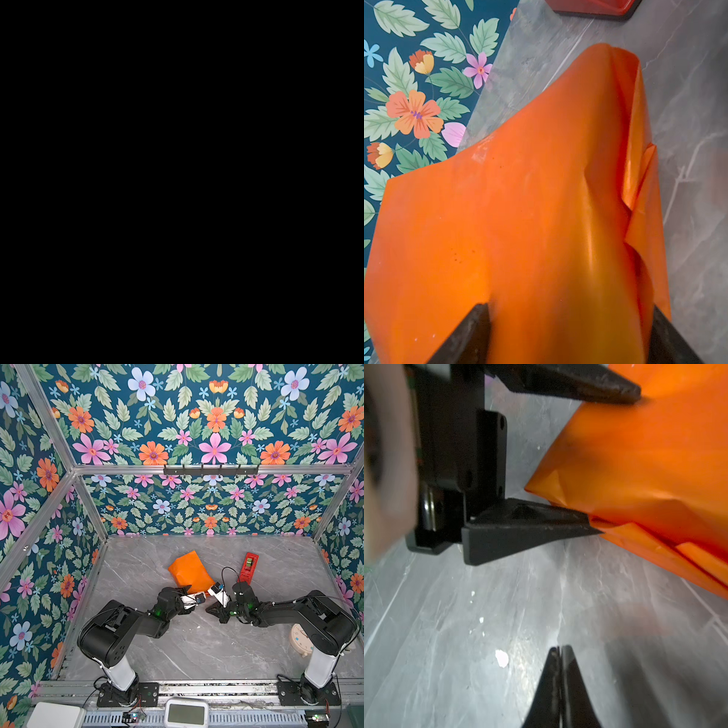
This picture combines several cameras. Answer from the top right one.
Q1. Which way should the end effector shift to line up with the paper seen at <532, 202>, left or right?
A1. left

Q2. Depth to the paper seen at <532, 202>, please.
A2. 0.095 metres

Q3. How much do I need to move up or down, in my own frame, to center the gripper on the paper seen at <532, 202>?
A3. 0.037 metres up

